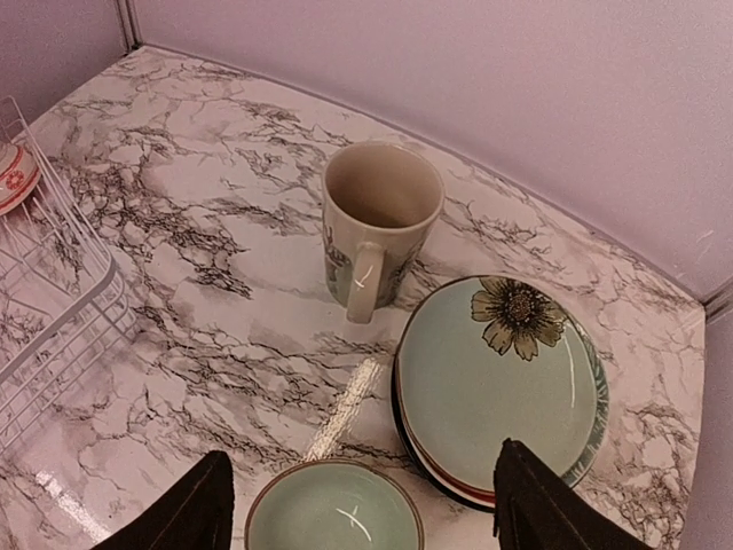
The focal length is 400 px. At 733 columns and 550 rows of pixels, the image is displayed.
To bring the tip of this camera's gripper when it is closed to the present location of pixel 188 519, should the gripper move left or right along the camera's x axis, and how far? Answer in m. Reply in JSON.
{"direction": "left", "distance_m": 0.036}

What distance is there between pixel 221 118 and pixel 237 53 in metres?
0.171

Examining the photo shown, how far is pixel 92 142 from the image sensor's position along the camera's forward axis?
1.534 ft

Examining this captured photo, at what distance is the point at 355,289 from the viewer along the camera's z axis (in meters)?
0.258

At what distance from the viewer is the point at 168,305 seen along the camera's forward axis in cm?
35.7

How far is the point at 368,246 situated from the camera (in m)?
0.267

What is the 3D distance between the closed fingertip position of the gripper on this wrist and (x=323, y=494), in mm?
193

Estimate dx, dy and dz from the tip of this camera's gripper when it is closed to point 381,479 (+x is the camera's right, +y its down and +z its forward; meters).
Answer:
(0.016, 0.090, 0.151)

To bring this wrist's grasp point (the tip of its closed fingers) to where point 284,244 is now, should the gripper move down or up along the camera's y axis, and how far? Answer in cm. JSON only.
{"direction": "up", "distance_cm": 8.0}

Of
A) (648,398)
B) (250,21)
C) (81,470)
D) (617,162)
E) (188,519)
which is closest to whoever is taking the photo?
(188,519)

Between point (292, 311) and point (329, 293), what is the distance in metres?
0.040

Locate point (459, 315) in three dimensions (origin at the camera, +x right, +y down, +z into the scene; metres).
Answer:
(0.092, 0.039, 0.344)

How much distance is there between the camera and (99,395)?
29.9cm

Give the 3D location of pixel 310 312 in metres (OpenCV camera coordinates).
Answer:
(-0.044, 0.038, 0.372)

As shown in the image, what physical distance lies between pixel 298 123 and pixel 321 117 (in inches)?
1.37

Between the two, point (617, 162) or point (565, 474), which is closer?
point (565, 474)

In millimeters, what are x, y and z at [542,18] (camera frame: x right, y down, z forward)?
(204, -279, 341)

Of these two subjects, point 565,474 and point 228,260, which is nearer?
point 565,474

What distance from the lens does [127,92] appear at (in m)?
0.536

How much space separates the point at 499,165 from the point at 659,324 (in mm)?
313

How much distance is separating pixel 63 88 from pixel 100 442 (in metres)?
0.688

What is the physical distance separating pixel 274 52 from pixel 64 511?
65.4cm

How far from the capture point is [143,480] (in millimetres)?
268

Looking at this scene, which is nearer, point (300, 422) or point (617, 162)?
point (300, 422)

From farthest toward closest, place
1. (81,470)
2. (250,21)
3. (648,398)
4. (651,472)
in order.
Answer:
(250,21), (648,398), (651,472), (81,470)

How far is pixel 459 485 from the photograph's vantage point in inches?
10.32

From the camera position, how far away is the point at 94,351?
320mm
